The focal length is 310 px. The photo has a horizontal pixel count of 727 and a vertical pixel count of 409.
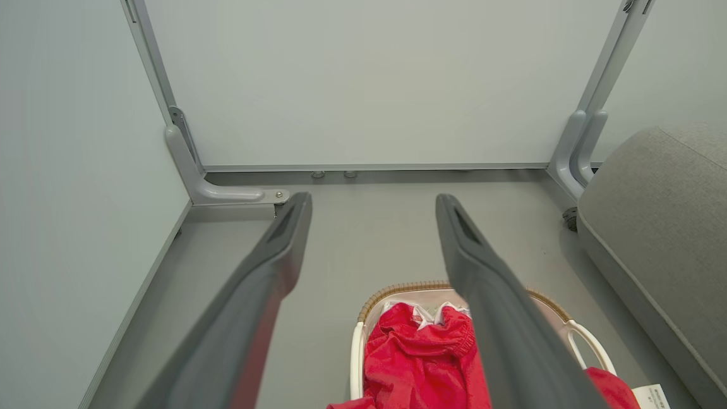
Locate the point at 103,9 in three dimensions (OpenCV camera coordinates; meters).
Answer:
(-0.364, -0.272, 0.398)

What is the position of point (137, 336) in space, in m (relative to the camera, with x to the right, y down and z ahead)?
(-0.395, 0.232, 0.541)

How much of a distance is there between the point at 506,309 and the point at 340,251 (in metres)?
0.634

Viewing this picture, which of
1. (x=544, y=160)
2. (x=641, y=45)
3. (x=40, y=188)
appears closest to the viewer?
(x=40, y=188)

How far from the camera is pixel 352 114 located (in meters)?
0.715

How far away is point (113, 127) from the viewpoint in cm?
43.6

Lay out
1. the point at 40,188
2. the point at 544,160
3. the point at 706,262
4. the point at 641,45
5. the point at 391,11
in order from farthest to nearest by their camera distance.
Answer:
the point at 544,160, the point at 641,45, the point at 391,11, the point at 706,262, the point at 40,188

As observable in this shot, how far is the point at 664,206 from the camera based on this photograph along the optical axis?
0.460 meters

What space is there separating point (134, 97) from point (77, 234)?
235mm

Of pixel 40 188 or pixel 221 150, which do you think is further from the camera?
pixel 221 150

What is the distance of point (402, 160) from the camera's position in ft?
2.661

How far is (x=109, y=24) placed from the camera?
41.4 centimetres

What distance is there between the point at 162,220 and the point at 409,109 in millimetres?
566

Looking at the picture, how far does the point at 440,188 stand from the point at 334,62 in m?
0.443

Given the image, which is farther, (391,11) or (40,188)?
(391,11)

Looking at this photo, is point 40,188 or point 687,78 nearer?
point 40,188

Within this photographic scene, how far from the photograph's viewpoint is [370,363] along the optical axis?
0.403 meters

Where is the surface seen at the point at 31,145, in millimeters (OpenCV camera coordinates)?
(-356, -63, 311)

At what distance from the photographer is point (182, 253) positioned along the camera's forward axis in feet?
2.224

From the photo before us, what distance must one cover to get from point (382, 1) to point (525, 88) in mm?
390

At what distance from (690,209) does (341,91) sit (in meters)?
0.637

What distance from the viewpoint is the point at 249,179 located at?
869mm

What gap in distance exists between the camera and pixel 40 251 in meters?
0.326
